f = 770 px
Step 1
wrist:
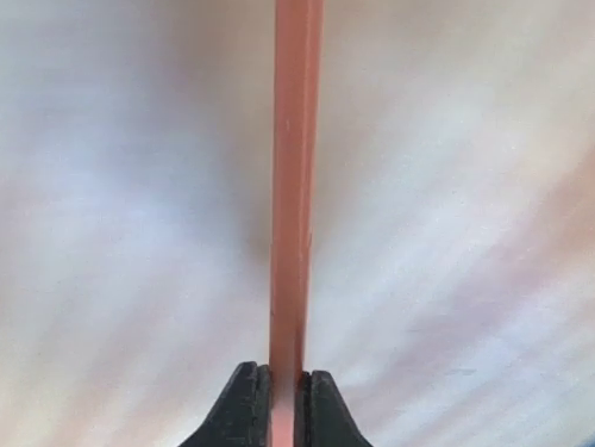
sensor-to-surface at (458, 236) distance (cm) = 16
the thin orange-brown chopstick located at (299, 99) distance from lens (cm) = 13
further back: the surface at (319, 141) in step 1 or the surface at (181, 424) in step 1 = surface at (181, 424) in step 1
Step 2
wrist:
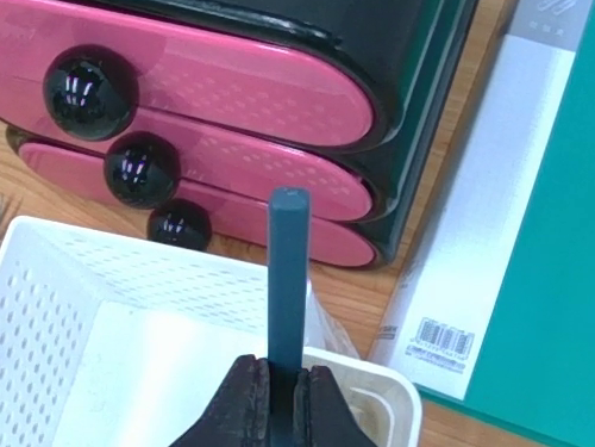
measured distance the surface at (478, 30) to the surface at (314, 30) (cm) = 24
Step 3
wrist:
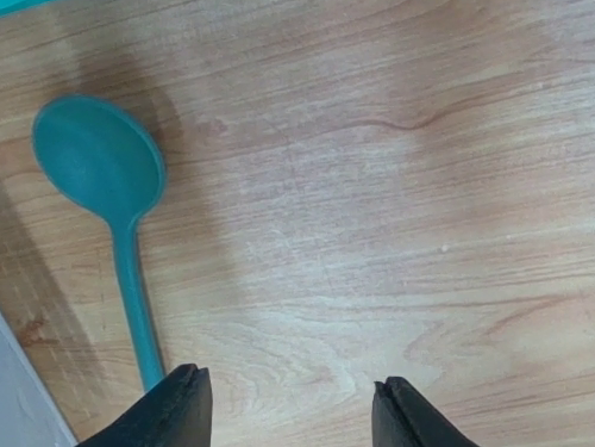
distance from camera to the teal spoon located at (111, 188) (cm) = 24
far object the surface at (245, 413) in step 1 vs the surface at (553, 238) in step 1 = surface at (553, 238) in step 1
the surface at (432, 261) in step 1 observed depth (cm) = 16
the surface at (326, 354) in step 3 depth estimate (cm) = 26
